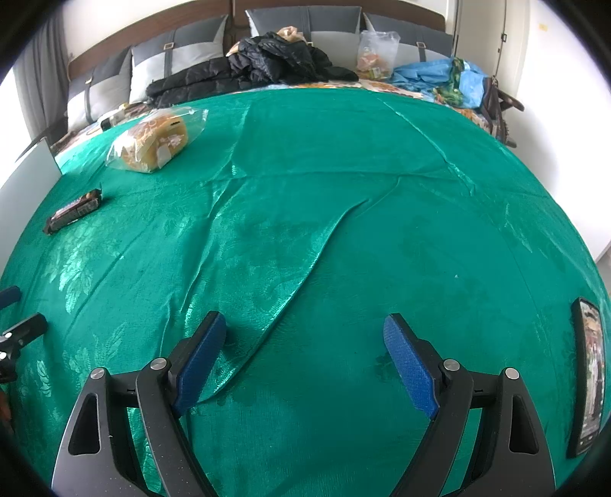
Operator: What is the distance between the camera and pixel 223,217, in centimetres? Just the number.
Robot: 16.2
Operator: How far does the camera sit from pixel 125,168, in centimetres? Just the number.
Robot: 21.7
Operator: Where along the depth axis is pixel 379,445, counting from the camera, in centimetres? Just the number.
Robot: 7.5
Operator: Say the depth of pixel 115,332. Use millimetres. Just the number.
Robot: 105
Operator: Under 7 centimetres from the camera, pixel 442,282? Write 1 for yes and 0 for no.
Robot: 0
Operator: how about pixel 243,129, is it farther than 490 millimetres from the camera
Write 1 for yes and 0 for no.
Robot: 0
